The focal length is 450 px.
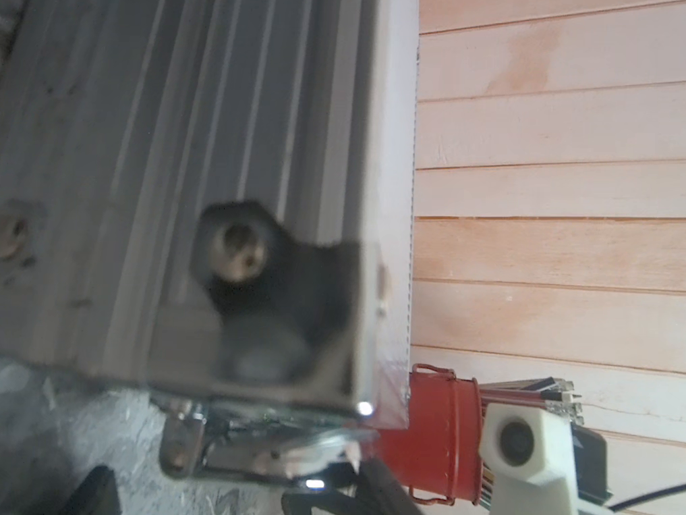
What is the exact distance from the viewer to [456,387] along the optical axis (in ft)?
1.376

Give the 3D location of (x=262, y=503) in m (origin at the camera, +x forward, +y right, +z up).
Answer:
(0.218, -0.040, -0.108)

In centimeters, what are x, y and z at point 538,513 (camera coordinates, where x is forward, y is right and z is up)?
(24.6, 8.5, -11.0)

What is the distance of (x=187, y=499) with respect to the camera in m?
0.141

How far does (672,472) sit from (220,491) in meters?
0.525

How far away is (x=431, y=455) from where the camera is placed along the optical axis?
403 mm

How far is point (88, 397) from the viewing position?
0.301 feet

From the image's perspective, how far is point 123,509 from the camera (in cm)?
10.7

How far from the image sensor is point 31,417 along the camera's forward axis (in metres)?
0.076

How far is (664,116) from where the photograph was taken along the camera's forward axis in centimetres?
49.3

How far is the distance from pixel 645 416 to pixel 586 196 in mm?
209

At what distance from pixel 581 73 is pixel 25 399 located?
540mm

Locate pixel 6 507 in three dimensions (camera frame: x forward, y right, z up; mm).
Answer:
(72, -60, -42)

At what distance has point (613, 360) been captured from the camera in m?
0.534

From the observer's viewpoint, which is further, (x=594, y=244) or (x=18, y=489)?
(x=594, y=244)

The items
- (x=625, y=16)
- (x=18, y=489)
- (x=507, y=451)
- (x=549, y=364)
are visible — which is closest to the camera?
(x=18, y=489)

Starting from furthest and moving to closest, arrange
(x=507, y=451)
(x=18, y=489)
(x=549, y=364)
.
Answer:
(x=549, y=364), (x=507, y=451), (x=18, y=489)

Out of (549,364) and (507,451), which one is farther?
(549,364)

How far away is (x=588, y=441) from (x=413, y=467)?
7.02 inches

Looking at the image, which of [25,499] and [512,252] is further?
[512,252]

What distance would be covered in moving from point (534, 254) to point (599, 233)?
5.8 centimetres

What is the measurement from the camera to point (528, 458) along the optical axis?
25.3cm
